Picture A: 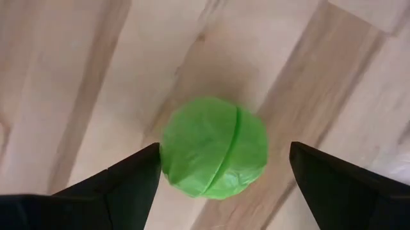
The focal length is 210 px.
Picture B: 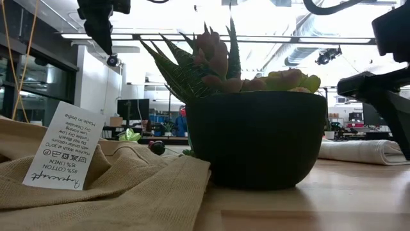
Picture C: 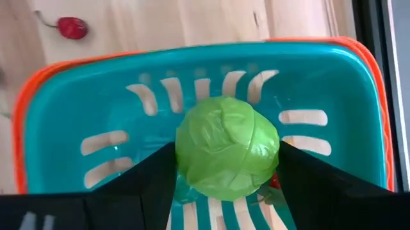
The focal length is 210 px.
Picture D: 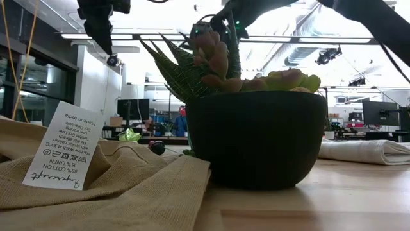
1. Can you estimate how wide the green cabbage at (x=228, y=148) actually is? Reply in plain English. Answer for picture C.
Maybe 4.8 cm.
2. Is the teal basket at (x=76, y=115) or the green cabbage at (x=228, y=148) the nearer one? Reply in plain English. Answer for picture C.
The green cabbage is in front.
